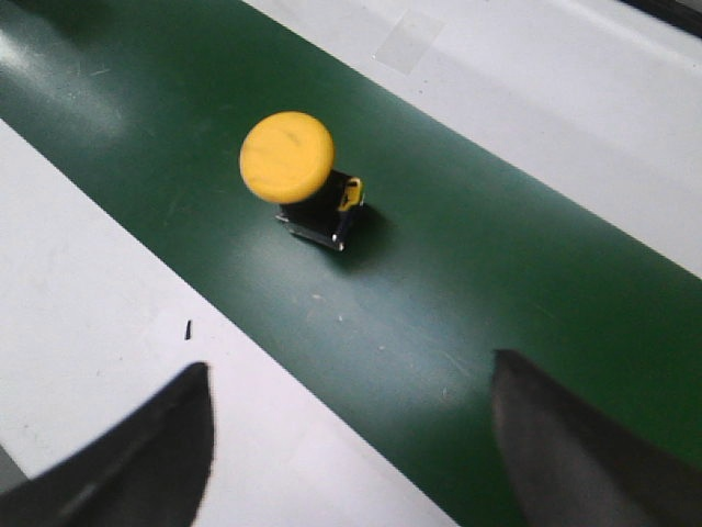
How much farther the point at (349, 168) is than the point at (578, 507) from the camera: 8.1 in.
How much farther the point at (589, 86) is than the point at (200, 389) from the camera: 9.8 in.
